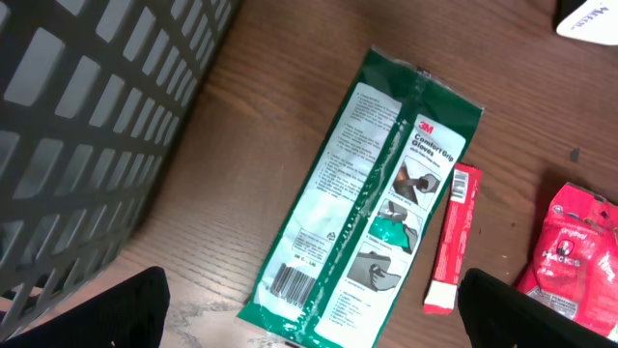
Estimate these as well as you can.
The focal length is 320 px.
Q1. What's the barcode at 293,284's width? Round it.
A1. Around 3 cm, I'd say.

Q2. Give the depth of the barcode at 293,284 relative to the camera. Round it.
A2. The barcode at 293,284 sits about 30 cm away.

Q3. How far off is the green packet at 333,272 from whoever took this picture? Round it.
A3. I'd estimate 30 cm.

